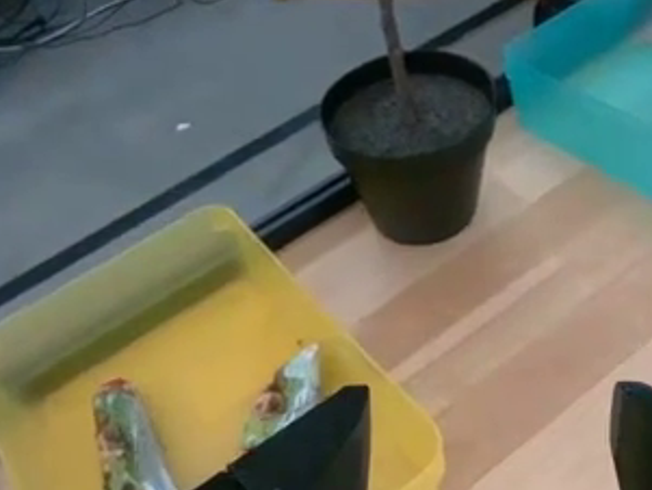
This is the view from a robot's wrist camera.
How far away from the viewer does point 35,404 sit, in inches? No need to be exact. 19 in.
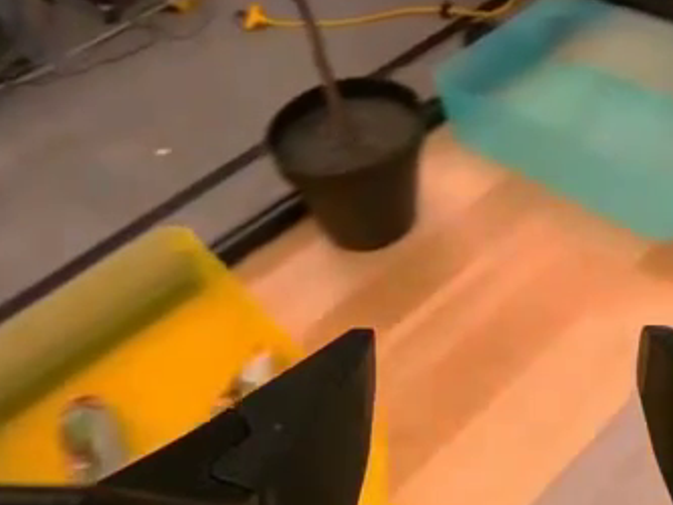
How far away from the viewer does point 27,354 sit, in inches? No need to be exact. 19 in.
